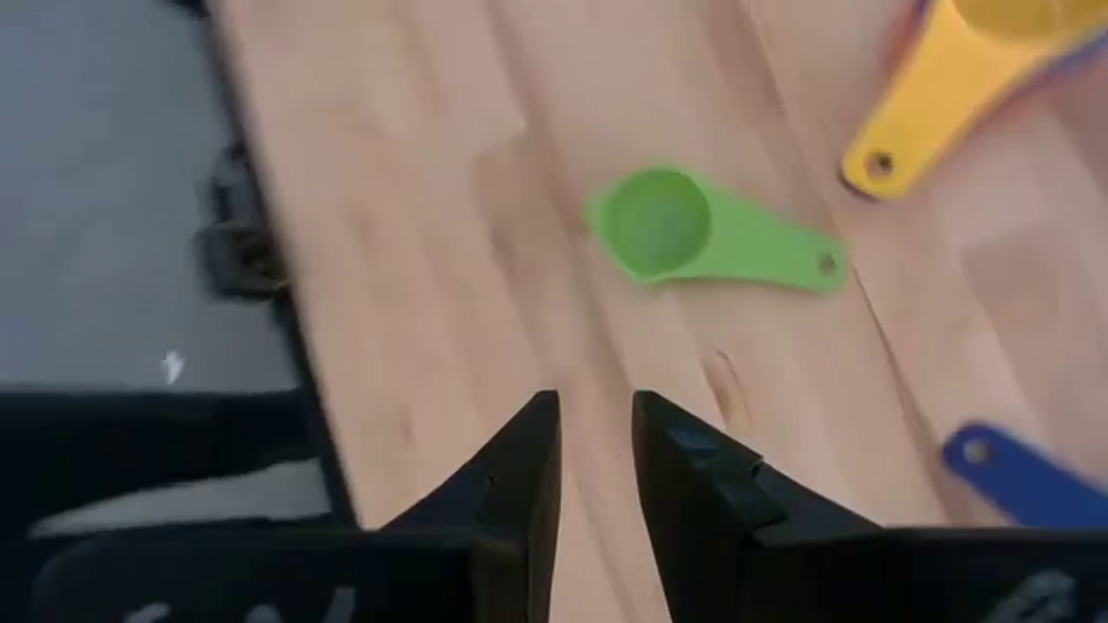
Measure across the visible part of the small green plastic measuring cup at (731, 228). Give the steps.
Real span ≈ 12.1 cm
Edges: (589, 223), (817, 232)
Span in the image = √((817 − 589)² + (232 − 223)²) = 228 px
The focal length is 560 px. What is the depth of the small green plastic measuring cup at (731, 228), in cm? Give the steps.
Depth = focal length × real span ÷ span in the image = 560 × 12.1 ÷ 228 = 29.7 cm
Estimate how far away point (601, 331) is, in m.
0.33
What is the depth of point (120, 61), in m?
1.53
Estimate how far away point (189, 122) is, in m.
1.48
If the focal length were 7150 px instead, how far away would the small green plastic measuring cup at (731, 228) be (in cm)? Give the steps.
Depth = focal length × real span ÷ span in the image = 7150 × 12.1 ÷ 228 = 379.5 cm
